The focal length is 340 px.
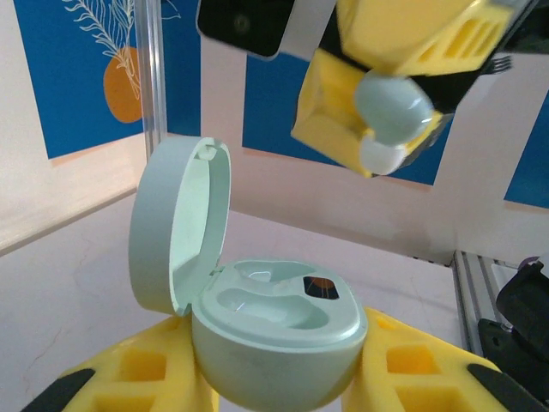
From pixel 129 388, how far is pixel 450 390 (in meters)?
0.060

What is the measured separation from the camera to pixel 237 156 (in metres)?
0.799

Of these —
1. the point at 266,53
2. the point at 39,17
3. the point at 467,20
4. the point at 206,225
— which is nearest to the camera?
the point at 467,20

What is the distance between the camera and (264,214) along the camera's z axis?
0.830 m

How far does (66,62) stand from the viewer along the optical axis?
600 millimetres

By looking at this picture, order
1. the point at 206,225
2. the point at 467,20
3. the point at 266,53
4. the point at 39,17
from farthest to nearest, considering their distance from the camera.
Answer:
the point at 39,17 > the point at 266,53 > the point at 206,225 > the point at 467,20

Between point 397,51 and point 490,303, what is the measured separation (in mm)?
598

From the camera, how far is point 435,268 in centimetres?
62.4

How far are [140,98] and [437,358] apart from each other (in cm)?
85.2

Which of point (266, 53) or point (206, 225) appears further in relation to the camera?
point (266, 53)

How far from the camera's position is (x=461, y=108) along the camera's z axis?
59.2 cm

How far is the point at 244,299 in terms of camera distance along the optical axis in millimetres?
84

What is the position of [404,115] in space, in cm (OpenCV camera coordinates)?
(3.2, -2.2, 8.3)

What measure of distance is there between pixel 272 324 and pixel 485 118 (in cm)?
65.6

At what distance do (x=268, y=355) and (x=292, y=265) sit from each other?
0.039 metres

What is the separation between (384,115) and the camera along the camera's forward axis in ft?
0.276

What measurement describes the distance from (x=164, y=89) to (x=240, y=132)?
0.216 m

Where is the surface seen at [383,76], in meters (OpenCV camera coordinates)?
(0.027, -0.032, 0.084)

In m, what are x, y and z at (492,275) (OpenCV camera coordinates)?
(0.400, 0.129, 0.613)

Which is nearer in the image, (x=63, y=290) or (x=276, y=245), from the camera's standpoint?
(x=63, y=290)

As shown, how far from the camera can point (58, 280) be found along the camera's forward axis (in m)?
0.507

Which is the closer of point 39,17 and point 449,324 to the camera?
point 449,324

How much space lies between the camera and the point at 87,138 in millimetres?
678
